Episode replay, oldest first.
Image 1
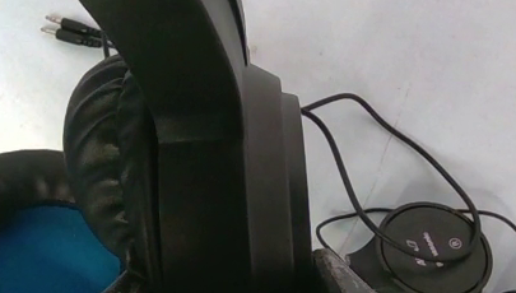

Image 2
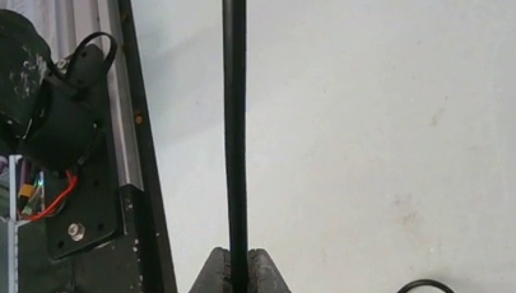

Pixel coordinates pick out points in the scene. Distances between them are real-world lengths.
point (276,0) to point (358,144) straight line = 154 mm
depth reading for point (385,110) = 377 mm
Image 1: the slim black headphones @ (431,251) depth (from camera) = 313 mm
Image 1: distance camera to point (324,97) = 386 mm
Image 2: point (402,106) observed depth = 373 mm
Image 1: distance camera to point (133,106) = 114 mm
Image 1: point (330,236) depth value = 355 mm
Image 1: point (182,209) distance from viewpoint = 109 mm
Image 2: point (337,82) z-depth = 402 mm
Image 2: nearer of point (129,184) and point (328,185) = point (328,185)
